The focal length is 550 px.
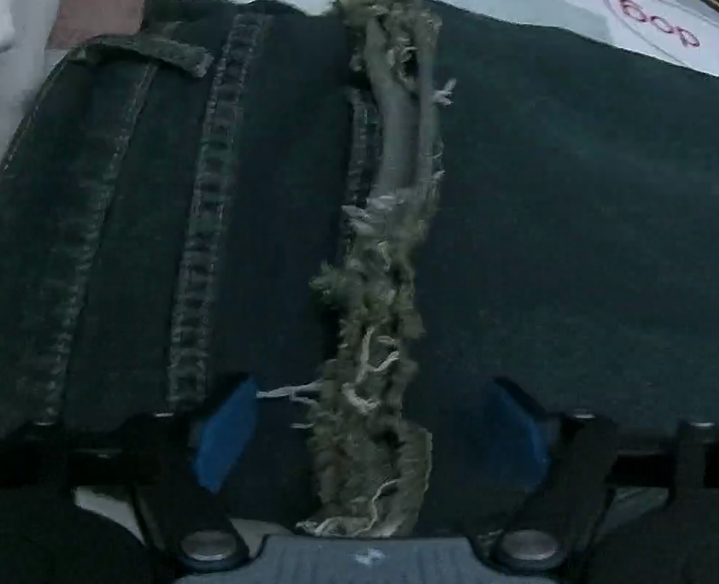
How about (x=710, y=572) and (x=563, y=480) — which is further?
(x=563, y=480)

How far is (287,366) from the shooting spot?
0.157 meters

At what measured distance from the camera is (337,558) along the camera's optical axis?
0.062 meters

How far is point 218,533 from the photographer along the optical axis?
6.6cm

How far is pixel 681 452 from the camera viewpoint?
0.266 feet

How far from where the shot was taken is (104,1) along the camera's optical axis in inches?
9.87

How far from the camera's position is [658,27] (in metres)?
0.372

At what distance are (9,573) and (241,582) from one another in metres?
0.030

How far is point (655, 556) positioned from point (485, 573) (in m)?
0.023

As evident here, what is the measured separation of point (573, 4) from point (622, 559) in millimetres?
403

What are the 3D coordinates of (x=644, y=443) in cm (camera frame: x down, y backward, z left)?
(2.8, -8.8, -5.2)

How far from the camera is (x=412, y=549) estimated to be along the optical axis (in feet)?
0.209

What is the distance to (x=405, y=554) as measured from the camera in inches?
2.49

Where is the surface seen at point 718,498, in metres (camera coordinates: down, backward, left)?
(0.031, -0.065, -0.053)

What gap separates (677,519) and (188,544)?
6.6 cm
